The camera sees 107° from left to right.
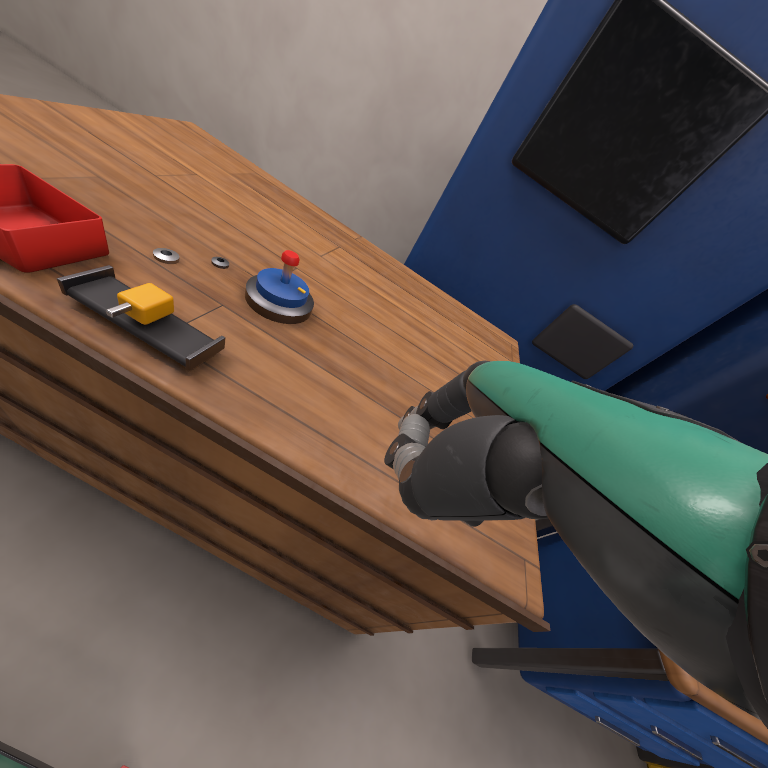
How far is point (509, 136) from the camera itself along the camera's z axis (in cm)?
102.0

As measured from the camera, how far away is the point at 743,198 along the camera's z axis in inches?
36.67

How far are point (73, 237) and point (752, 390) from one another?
2059mm

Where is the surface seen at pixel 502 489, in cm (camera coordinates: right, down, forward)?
(3.7, 3.3, 8.7)

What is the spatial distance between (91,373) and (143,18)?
3665 mm

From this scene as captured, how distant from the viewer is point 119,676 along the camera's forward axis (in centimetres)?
74.7

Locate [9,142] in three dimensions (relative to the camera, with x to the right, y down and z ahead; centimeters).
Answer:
(-79.2, -51.1, 59.4)

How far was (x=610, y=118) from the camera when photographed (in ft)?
2.949

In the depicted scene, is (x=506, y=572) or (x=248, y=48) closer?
(x=506, y=572)

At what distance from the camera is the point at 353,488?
0.457m

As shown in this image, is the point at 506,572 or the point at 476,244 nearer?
the point at 506,572

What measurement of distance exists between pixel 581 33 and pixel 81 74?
4251 millimetres

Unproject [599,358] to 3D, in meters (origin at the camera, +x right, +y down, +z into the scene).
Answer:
(1.024, -0.121, 1.335)

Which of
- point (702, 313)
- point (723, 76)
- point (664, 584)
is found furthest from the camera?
point (702, 313)

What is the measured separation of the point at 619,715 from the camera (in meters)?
0.917

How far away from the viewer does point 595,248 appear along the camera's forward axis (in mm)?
1128

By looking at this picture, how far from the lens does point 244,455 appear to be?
43.4cm

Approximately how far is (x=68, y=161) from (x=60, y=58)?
3891 millimetres

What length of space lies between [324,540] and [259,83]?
3.295m

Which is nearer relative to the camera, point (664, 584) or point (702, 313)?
point (664, 584)

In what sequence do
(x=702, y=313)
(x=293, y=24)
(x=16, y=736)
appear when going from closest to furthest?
(x=16, y=736) < (x=702, y=313) < (x=293, y=24)

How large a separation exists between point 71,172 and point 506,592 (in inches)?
47.99

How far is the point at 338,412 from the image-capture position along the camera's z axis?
53.9 cm
